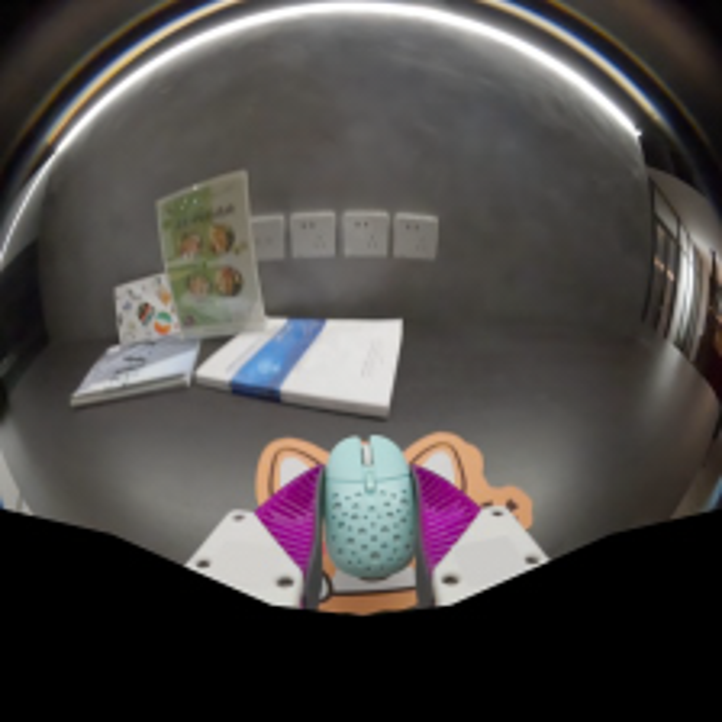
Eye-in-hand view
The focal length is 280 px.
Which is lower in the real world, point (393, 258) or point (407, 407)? Point (407, 407)
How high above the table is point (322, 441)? 0.0 cm
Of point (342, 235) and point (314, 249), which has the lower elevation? Point (314, 249)
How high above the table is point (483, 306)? 4.6 cm
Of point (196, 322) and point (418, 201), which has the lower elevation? Point (196, 322)
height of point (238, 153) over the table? 39.3 cm
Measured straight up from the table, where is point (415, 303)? 4.6 cm
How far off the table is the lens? 23.7 cm
